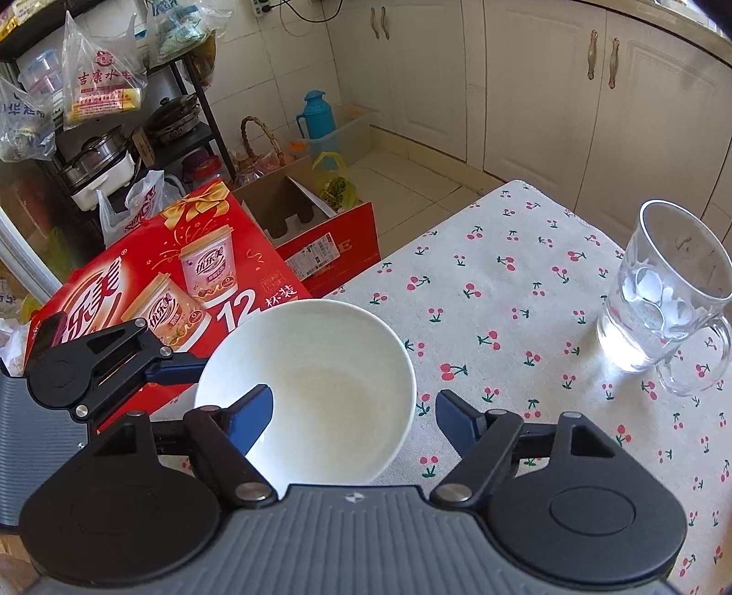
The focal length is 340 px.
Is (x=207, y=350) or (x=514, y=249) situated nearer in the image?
(x=514, y=249)

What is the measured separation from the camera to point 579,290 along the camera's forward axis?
0.226 meters

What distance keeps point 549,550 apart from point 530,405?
16.8cm

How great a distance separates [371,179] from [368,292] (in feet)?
4.090

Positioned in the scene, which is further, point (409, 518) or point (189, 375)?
point (189, 375)

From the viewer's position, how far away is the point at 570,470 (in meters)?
0.055

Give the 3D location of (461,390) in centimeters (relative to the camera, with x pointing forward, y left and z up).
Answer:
(20.0, -6.6, -4.7)

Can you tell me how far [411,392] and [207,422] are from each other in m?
0.086

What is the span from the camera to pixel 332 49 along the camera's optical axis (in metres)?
1.262

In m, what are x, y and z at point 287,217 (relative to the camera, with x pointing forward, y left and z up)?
(0.906, 0.186, 0.269)

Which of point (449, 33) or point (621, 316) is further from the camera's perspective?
point (449, 33)

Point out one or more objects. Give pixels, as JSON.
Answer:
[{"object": "glass", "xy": [663, 302]}]

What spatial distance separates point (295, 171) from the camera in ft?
2.737

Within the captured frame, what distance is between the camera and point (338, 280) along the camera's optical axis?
0.754 meters

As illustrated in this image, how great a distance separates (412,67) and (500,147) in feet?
1.500

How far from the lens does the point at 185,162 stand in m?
1.155

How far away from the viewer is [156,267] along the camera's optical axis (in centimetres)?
37.1

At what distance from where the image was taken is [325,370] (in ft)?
0.559
